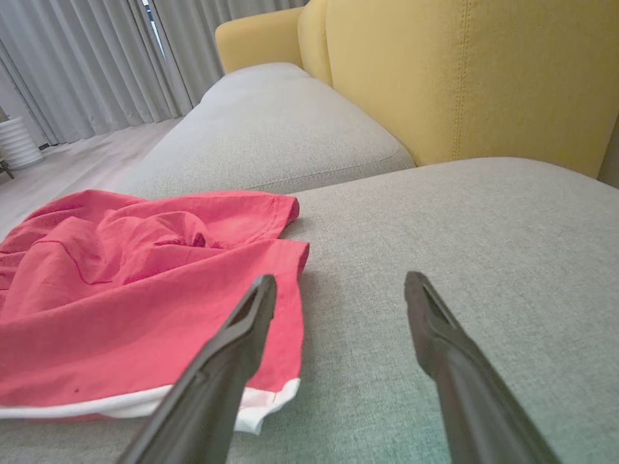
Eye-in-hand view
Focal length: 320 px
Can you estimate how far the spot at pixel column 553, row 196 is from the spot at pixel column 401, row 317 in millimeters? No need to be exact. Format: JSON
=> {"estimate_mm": 203}
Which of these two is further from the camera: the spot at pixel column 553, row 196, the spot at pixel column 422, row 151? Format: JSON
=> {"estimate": "spot at pixel column 422, row 151"}
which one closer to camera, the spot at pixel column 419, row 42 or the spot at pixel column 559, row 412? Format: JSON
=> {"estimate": "spot at pixel column 559, row 412"}
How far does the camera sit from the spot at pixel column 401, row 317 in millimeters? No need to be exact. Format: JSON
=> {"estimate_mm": 172}
